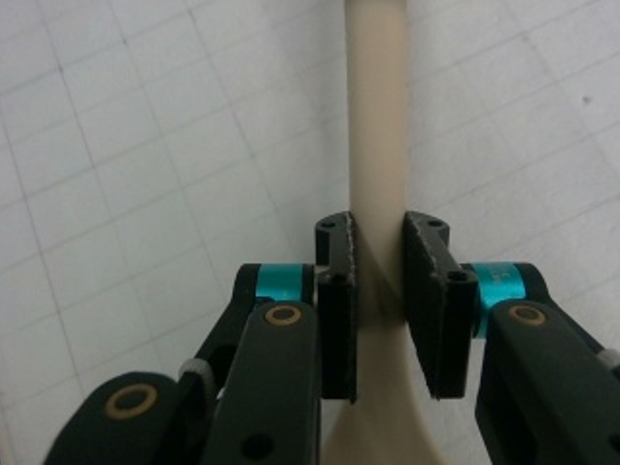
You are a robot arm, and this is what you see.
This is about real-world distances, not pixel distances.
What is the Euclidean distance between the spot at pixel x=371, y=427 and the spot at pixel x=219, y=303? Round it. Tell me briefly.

Best guess: 0.06m.

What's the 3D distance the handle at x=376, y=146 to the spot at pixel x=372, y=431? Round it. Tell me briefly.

It's about 0.06m.

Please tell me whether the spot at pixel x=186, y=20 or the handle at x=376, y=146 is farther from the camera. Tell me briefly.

The more distant is the spot at pixel x=186, y=20.

